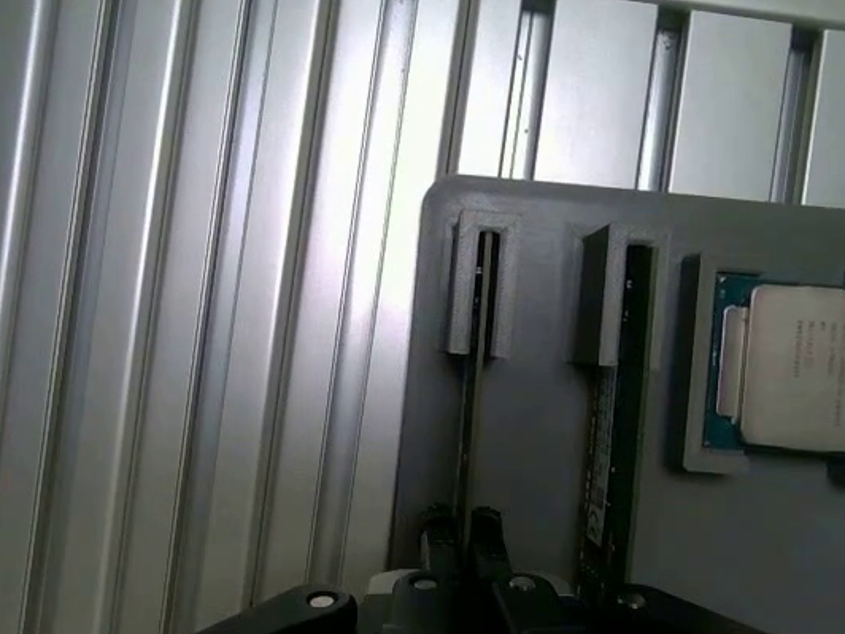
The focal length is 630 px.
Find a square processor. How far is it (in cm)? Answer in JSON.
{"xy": [809, 371], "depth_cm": 15.9}
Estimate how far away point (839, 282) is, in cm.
17.3
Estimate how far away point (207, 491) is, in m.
0.18
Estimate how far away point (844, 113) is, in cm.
18.0
